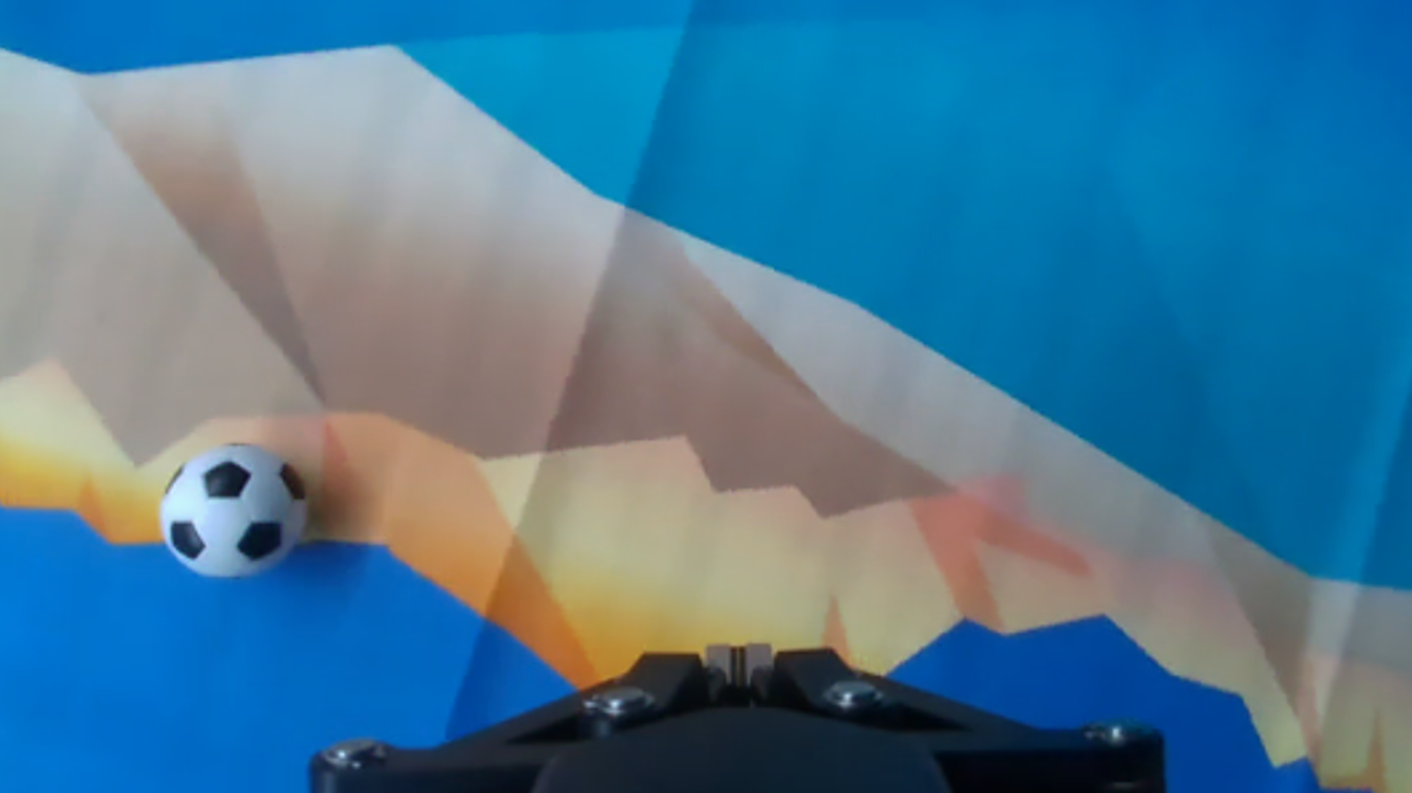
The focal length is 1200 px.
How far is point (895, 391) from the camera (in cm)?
34.4
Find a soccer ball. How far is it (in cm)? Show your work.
Position in the image: (233, 508)
Opposite edges: (233, 447), (233, 575)
Span in the image = 575 - 447 = 128 px
Physical span ≈ 3.3 cm
Depth = focal length · physical span / span in the image = 1200 · 3.3 / 128 = 30.9 cm
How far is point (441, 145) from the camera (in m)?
0.348
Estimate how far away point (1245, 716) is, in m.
0.337
